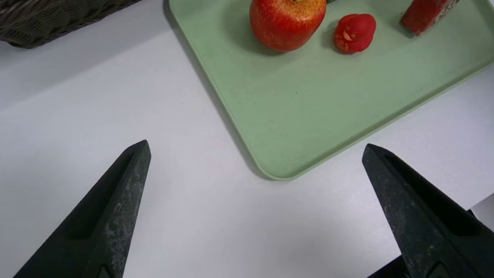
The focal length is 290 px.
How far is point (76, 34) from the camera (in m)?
0.328
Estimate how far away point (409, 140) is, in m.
0.353
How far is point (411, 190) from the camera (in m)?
0.094
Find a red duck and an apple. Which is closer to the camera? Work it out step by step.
Red duck: pixel (355, 30), depth ≈ 31.9 cm
Apple: pixel (286, 20), depth ≈ 28.3 cm
Comparison: 28.3 < 31.9
Closer to the camera: apple
